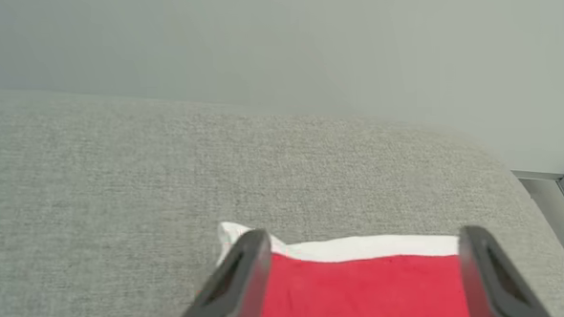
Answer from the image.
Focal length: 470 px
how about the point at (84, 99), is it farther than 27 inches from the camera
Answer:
Nope.
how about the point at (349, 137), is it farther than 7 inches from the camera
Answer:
Yep.
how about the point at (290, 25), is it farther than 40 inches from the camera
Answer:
Nope.
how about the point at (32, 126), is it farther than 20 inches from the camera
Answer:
Nope.
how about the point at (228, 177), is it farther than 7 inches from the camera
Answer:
Yep.
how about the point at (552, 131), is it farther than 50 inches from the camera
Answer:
Nope.
